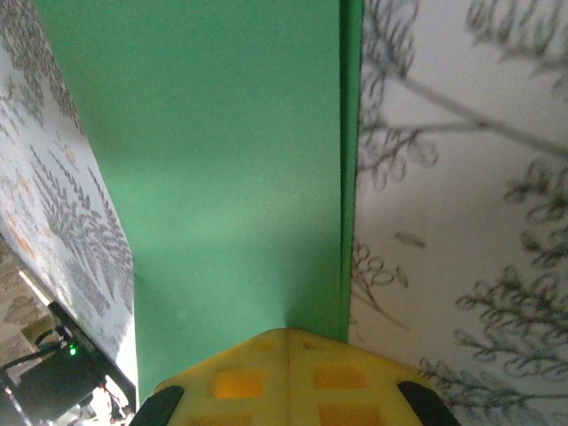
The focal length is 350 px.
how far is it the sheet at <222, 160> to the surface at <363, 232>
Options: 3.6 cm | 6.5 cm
3.6 cm
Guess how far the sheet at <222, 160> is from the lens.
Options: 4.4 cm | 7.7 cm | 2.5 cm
7.7 cm
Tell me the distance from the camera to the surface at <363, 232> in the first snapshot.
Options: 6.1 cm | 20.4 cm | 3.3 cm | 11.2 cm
6.1 cm
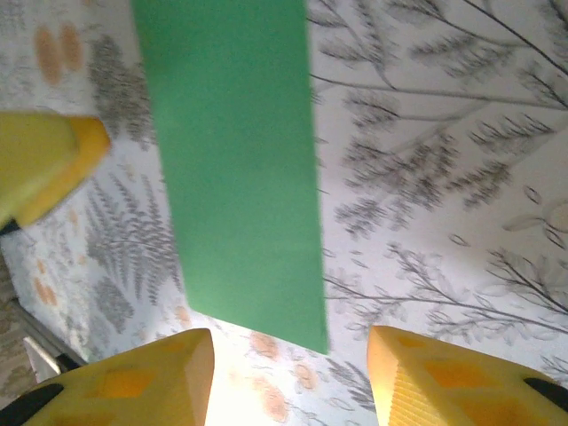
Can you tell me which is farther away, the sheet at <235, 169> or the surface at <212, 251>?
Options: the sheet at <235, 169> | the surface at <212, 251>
the surface at <212, 251>
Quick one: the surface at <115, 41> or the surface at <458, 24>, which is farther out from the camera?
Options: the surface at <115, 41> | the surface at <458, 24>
the surface at <115, 41>
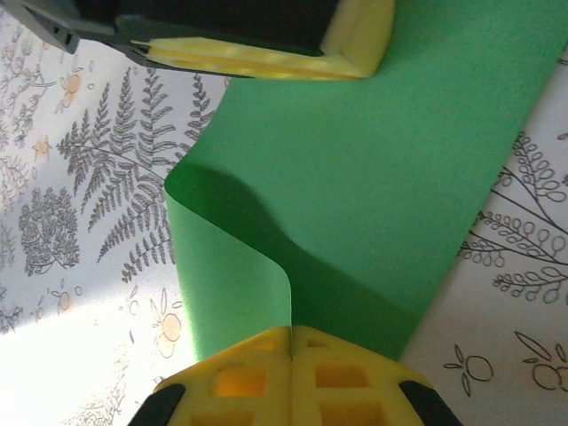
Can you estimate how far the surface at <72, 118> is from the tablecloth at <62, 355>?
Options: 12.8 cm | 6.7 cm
12.8 cm
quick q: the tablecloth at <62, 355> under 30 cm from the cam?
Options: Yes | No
Yes
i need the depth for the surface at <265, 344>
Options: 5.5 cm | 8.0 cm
8.0 cm
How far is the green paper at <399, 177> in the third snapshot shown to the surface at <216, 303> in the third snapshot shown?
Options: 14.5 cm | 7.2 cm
7.2 cm
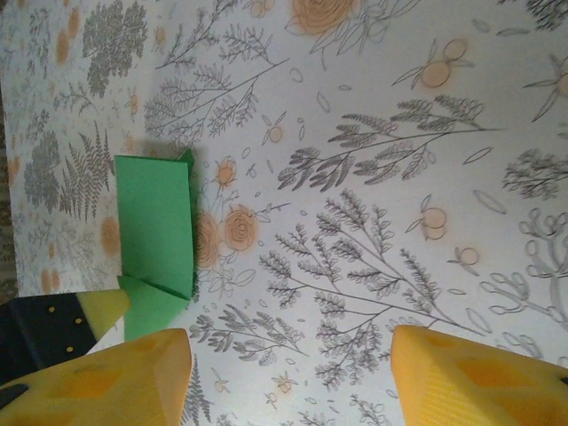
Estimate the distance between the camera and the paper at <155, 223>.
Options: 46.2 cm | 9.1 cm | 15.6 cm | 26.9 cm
26.9 cm
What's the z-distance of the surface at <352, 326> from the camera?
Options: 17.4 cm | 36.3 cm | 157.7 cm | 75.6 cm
17.4 cm
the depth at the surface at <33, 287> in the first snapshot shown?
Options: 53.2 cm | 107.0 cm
53.2 cm
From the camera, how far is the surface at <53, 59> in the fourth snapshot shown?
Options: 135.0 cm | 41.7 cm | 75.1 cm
41.7 cm
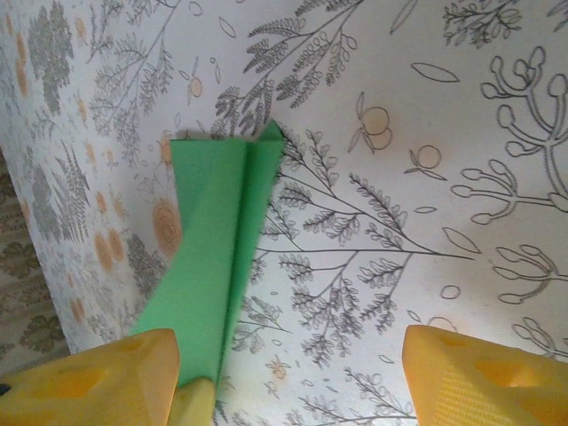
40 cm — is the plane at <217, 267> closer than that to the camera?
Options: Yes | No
Yes
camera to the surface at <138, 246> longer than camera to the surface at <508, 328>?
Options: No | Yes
Yes
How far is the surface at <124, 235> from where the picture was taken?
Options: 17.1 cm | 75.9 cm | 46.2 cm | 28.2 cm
28.2 cm
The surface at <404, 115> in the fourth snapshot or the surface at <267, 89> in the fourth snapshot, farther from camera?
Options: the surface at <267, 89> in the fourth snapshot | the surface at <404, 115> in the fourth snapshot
the surface at <267, 89> in the fourth snapshot
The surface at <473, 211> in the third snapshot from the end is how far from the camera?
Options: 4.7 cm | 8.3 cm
8.3 cm
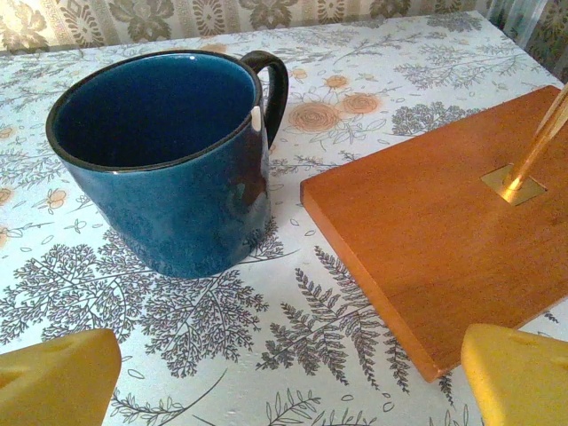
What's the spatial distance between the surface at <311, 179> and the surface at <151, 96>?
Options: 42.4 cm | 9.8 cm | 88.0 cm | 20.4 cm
9.8 cm
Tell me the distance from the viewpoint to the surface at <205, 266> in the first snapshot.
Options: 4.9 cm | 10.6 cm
10.6 cm
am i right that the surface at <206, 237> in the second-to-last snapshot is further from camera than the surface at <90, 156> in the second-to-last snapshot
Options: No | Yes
No
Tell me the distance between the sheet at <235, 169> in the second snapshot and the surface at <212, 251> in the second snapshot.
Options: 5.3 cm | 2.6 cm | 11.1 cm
5.3 cm
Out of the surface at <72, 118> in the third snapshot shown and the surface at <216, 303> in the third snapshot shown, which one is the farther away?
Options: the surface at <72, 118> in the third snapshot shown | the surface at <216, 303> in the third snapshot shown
the surface at <72, 118> in the third snapshot shown
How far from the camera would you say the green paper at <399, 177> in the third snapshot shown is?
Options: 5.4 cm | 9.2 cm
9.2 cm
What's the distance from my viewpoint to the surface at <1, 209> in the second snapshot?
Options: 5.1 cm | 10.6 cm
10.6 cm
